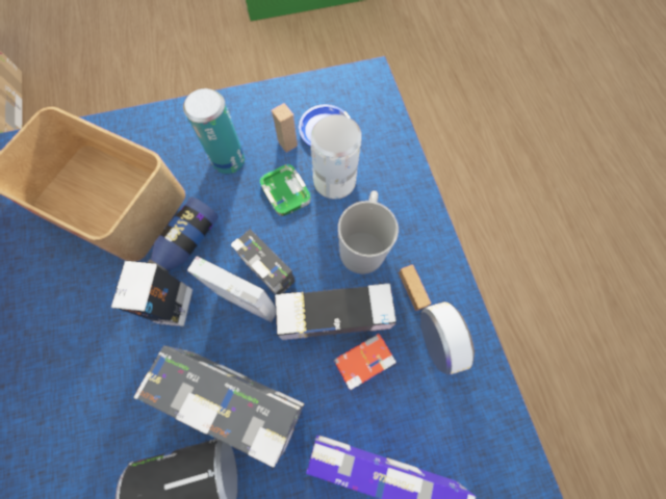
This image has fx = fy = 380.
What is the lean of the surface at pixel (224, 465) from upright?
around 1°

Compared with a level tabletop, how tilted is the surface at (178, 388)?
around 0°

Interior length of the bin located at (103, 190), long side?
around 19.8 centimeters

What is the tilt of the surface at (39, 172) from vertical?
around 0°

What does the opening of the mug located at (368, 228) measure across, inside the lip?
around 7.2 centimeters

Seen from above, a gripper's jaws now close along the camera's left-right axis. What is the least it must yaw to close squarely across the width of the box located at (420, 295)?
around 22°

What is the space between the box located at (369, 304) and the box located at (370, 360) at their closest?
around 0.8 centimeters

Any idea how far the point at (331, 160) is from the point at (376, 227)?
around 11.7 centimeters

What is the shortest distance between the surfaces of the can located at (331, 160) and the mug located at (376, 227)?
around 4.0 centimeters

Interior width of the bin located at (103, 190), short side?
around 13.1 centimeters

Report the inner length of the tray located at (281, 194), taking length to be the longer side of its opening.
around 6.4 centimeters

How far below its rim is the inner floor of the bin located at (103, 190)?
around 8.8 centimeters

